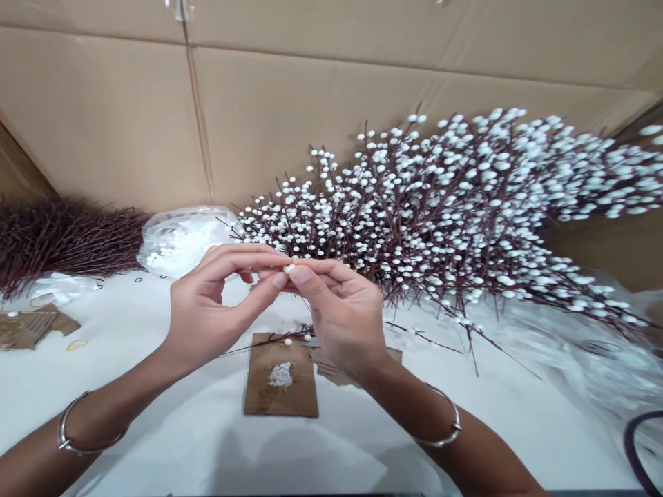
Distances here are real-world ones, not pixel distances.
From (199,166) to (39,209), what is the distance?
1.062 feet

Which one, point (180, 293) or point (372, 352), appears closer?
point (180, 293)

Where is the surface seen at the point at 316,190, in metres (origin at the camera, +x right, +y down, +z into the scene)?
(-0.032, -0.149, 0.433)

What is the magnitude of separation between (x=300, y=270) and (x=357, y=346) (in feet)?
0.262

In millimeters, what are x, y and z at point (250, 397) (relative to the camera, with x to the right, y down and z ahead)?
(-105, 264, 264)

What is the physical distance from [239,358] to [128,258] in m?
0.358

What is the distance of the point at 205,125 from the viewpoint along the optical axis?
0.354 metres

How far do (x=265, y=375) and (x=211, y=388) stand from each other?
0.075m

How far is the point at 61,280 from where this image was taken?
0.299 m

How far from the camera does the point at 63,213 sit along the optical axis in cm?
32.1

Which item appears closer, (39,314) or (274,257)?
(274,257)

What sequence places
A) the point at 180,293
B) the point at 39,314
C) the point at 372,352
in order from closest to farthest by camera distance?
the point at 180,293 < the point at 372,352 < the point at 39,314

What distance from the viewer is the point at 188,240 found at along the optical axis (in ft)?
1.343

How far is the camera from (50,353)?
0.719 ft

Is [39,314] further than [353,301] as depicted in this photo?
Yes

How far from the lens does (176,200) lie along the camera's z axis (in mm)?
446

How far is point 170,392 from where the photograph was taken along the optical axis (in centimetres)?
23.9

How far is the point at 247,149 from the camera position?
40.3cm

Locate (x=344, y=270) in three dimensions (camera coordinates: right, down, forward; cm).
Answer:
(0.9, 2.4, 18.8)

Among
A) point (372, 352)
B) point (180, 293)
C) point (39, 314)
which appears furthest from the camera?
point (39, 314)

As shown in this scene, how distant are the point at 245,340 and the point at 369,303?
0.265 metres

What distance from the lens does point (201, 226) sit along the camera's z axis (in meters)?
0.418

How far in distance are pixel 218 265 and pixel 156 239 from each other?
1.248 feet
